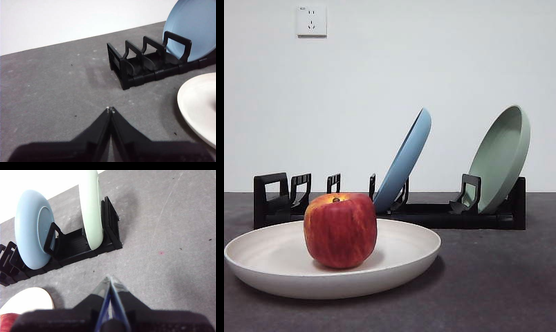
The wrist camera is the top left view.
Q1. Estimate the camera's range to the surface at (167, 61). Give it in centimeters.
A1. About 40.5 cm.

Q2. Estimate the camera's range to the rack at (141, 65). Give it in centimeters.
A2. About 35.8 cm.

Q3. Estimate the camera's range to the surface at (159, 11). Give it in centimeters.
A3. About 78.5 cm.

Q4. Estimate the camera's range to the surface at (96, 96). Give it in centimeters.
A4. About 34.6 cm.

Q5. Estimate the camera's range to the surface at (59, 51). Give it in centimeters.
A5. About 62.9 cm.

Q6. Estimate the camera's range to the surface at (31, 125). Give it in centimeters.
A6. About 29.9 cm.

